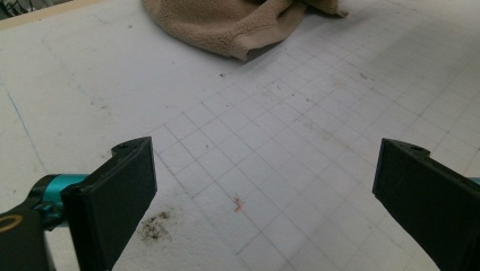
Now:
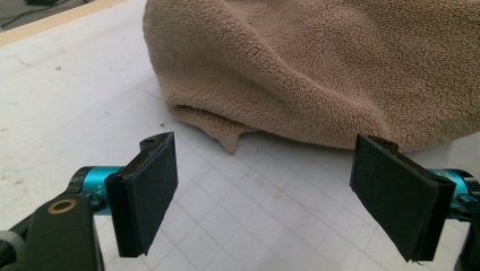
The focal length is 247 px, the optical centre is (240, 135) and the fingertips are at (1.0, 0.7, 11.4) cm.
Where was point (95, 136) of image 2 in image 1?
[163, 79]
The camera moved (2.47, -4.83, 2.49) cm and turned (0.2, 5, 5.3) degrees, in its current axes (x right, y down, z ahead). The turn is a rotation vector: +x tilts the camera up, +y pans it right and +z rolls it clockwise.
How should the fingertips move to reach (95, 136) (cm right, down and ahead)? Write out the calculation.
Same point in image 1: (163, 79)
Lens distortion: small
Without the rotation = (163, 79) rotated by (-0.2, -5, -5.3) degrees = (134, 87)
Disparity in y = 87 - 136 = -49 px
Pixels from centre = 87 - 135 = -48 px
Depth = (focal length * move down - pixels from centre * move ahead) / disparity = (247 * (-4.83) - (-48) * 2.49) / (-49) = (-1193.01 - (-119.52)) / (-49) = -1073.49 / (-49) = 21.9 cm
Right of the camera = (x - centre x) * depth / focal length = (95 - 240) * 21.9 / 247 = -12.9 cm
Down from the camera = (y - centre y) * depth / focal length = (136 - 135) * 21.9 / 247 = 0.1 cm
Offset = (right, down, depth) - fingertips = (-12.9, 0.1, 21.9) - (1.0, 0.7, 11.4) = (-13.9, -0.6, 10.5) cm
Between the fingers? no
